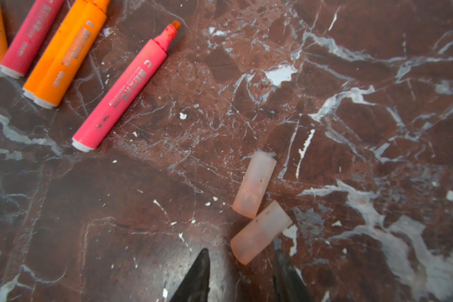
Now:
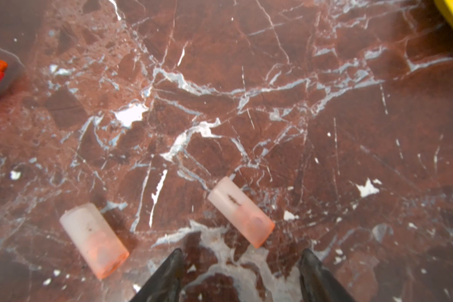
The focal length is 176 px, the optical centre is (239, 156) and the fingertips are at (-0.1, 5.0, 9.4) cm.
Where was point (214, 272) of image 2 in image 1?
[360, 232]
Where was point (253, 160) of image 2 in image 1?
[411, 132]
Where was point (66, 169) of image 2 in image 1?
[222, 116]
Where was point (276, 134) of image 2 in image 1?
[444, 108]
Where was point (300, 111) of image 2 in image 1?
out of view
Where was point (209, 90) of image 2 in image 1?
[363, 56]
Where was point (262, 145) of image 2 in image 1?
[424, 119]
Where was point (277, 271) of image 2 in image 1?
[434, 249]
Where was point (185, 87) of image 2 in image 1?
[336, 52]
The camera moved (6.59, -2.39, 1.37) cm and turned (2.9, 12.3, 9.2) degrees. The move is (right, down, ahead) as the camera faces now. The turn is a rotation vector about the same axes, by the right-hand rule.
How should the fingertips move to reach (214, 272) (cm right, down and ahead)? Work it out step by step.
Match in image 1: (360, 232)
Lens distortion: small
Without the rotation = (360, 232) rotated by (-2.9, -12.3, -9.2) degrees = (322, 217)
Shift in x = 322 - 214 = 108 px
Pixels from centre = 322 - 239 = 83 px
Depth = (focal length × move right - pixels from centre × move ahead) / shift = (176 × 6.59 - 83 × 1.37) / 108 = (1159.84 - 113.71) / 108 = 1046.13 / 108 = 9.7 cm
Right of the camera ≈ -1.4 cm
Down from the camera ≈ 6.0 cm
From the fingertips = (right, down, depth) - fingertips = (-1.4, 6.0, 9.7) - (-0.1, 5.0, 9.4) = (-1.3, 1.0, 0.3) cm
Would the fingertips close on that exact spot? yes
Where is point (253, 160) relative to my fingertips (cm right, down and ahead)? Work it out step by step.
Match in image 1: (411, 132)
Lens distortion: small
Without the rotation = (411, 132) rotated by (-2.9, -12.3, -9.2) degrees = (344, 124)
Shift in x = 344 - 253 = 91 px
Pixels from centre = 344 - 239 = 105 px
Depth = (focal length × move right - pixels from centre × move ahead) / shift = (176 × 6.59 - 105 × 1.37) / 91 = (1159.84 - 143.85) / 91 = 1015.99 / 91 = 11.2 cm
Right of the camera = (x - centre x) × depth / focal length = (253 - 239) × 11.2 / 176 = 0.9 cm
Down from the camera = (y - centre y) × depth / focal length = (160 - 156) × 11.2 / 176 = 0.3 cm
From the fingertips = (right, down, depth) - fingertips = (0.9, 0.3, 11.2) - (-0.1, 5.0, 9.4) = (1.0, -4.7, 1.8) cm
Would the fingertips close on that exact spot? no
